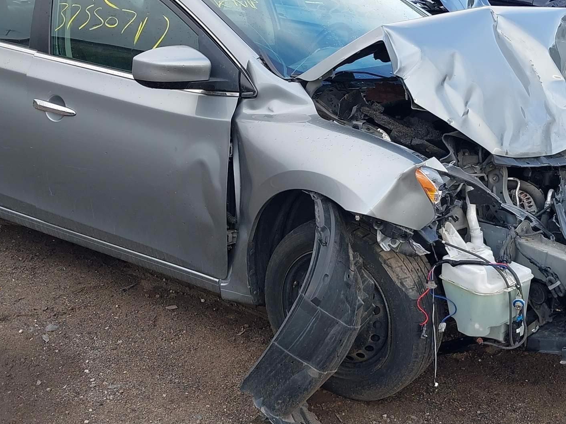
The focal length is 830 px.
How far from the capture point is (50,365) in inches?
148

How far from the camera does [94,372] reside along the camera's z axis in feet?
12.1

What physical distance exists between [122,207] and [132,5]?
3.12ft

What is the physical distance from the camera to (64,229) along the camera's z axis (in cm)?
428

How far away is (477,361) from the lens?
3.78m

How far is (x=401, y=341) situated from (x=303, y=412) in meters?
0.47

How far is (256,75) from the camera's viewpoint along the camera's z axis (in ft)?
11.4

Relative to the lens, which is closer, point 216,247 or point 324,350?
point 324,350

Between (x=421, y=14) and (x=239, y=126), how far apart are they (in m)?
1.68

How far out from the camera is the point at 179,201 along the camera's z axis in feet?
12.0

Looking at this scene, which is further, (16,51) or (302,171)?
(16,51)

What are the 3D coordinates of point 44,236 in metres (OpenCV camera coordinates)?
(-1.49, 0.15, 5.20)

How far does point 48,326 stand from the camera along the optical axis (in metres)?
4.11

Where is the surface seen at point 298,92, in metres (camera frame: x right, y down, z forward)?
(0.06, -0.50, 3.42)

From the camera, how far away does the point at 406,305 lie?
308cm

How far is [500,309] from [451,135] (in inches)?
31.5

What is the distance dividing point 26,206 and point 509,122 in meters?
2.54

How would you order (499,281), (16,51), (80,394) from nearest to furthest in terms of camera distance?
(499,281) → (80,394) → (16,51)

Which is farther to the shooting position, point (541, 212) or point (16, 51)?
point (16, 51)

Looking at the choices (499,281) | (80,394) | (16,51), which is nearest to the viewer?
(499,281)

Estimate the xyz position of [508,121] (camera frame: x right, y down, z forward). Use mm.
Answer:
(908, -363, 3301)

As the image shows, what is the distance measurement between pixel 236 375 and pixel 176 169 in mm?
943

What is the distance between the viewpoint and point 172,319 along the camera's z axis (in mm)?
4187
